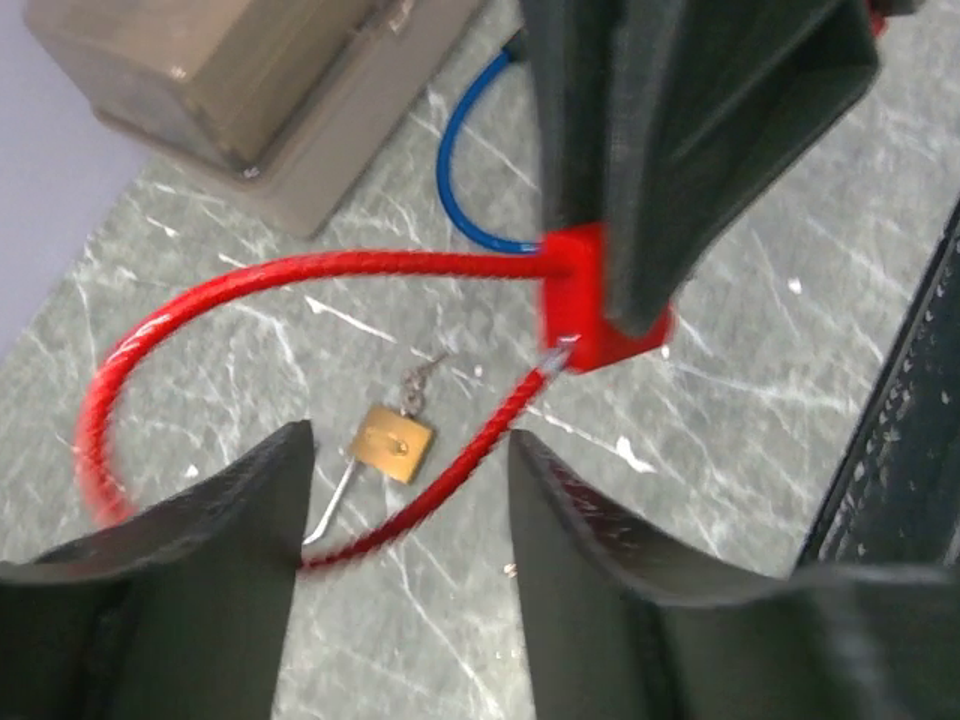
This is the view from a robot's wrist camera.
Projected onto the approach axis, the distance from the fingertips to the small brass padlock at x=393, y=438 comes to 191 mm.
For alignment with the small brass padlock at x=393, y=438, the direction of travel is left.
